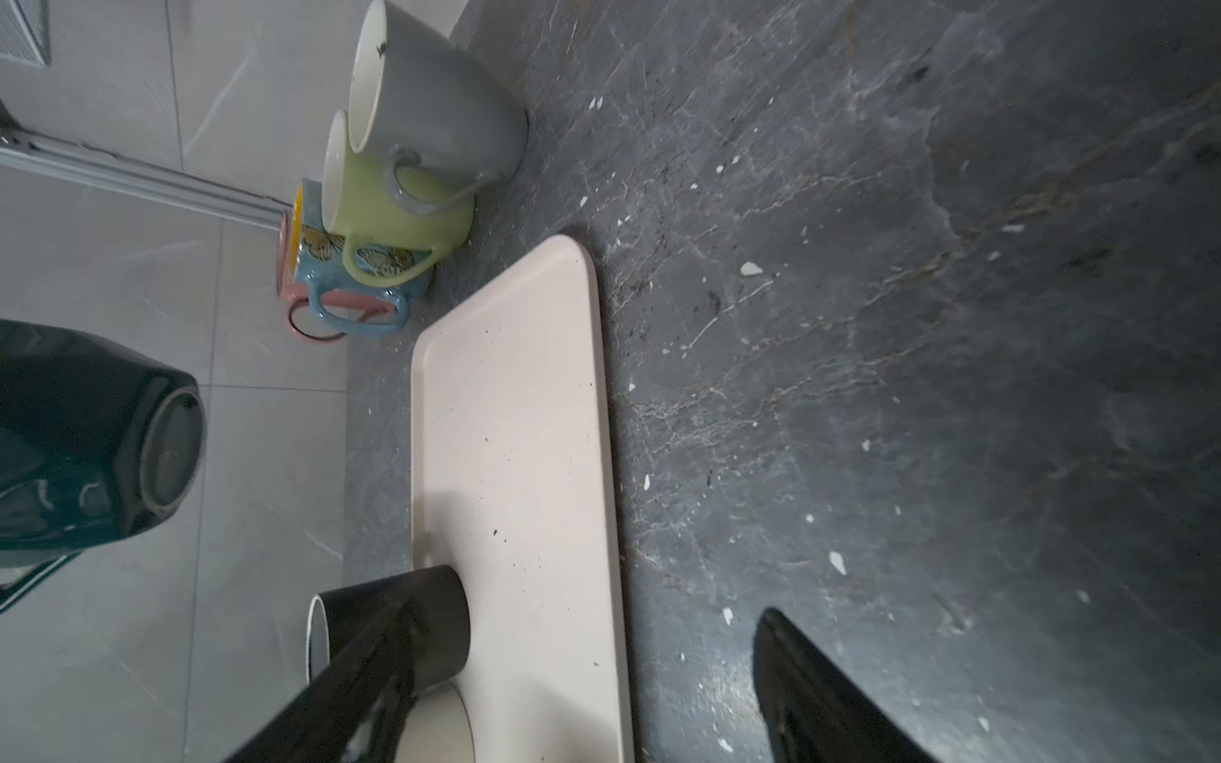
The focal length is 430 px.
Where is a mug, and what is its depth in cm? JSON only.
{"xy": [439, 120], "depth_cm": 26.1}
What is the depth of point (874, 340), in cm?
14.0
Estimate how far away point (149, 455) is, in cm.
15.4
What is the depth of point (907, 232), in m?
0.134
